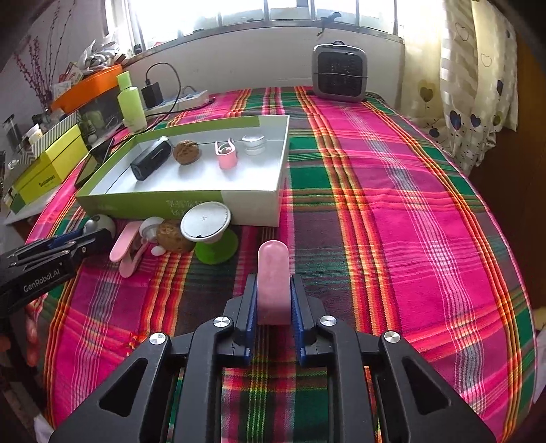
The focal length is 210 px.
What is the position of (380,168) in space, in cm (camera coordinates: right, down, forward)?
(12.0, -6.6, 20.2)

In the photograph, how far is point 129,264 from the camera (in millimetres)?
137

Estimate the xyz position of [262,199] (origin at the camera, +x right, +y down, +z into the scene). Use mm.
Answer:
(-6, -19, 138)

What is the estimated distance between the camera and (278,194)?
0.469 ft

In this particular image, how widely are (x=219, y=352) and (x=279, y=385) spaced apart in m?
0.052

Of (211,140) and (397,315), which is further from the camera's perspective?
(211,140)

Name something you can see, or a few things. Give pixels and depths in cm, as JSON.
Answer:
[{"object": "checked cloth", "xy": [410, 239], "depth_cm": 14.2}, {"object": "pink block", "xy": [273, 276], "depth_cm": 10.9}, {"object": "green box", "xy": [191, 204], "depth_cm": 15.0}]

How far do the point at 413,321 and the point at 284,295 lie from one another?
3.44 inches

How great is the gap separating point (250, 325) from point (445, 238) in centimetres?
17.5

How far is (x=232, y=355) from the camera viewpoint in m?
0.064

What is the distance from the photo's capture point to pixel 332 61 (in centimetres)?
31.2

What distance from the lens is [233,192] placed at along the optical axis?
136 millimetres

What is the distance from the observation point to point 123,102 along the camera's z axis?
30.7 cm

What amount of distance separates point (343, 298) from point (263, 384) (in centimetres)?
7.0

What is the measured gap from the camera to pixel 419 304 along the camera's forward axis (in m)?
0.108

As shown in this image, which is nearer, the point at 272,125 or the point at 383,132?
the point at 272,125

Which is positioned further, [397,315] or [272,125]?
[272,125]

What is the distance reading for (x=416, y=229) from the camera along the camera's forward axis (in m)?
0.147
